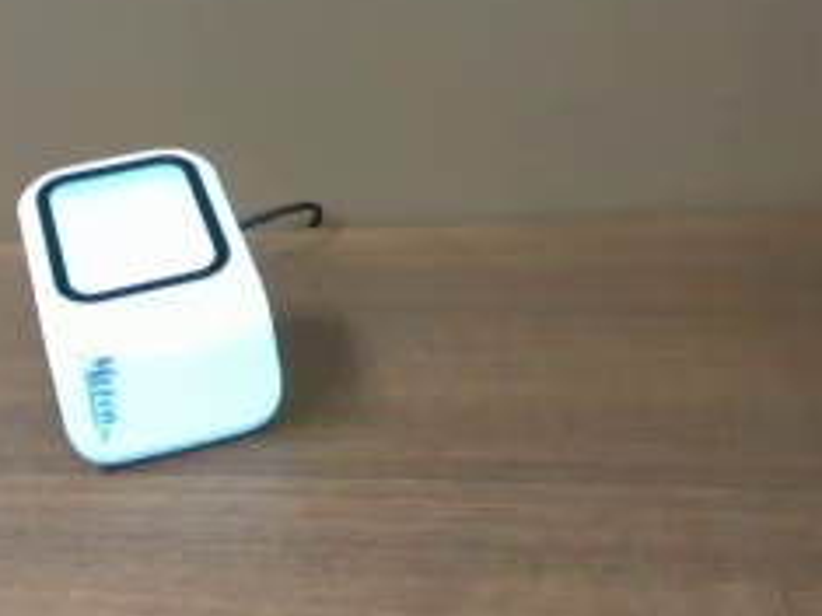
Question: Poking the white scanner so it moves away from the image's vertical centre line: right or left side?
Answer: Right

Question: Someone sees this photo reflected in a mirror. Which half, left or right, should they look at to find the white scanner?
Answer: Right

